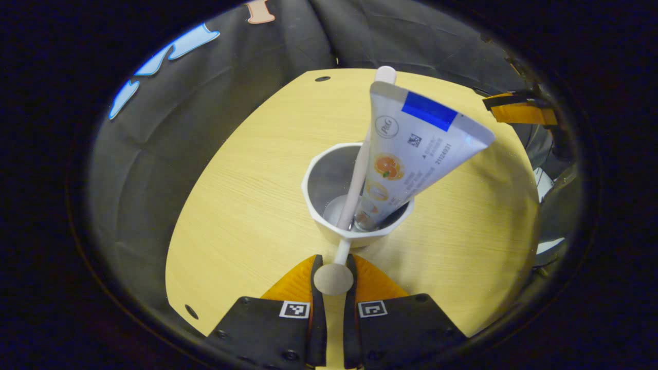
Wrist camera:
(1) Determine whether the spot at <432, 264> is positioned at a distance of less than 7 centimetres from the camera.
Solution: No
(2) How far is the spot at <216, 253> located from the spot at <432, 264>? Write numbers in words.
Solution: Thirty-five centimetres
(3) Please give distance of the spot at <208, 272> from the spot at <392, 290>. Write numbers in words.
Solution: Thirty-two centimetres
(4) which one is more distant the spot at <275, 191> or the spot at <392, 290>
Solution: The spot at <275, 191>
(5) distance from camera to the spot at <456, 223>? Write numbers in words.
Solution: Eighteen centimetres
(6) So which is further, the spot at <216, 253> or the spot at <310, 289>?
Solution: The spot at <216, 253>
